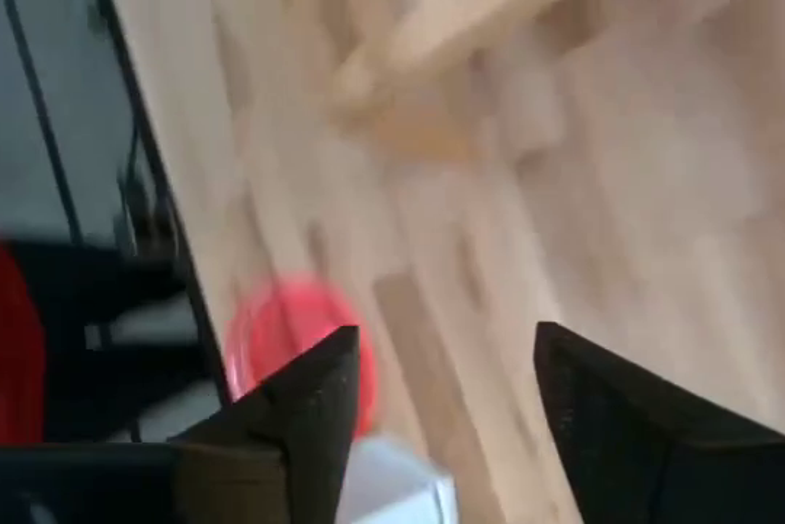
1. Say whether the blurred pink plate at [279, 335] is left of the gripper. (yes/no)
yes
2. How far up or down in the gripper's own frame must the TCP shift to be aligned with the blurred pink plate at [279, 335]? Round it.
down by 0.16 metres
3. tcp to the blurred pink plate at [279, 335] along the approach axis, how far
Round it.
0.28 metres
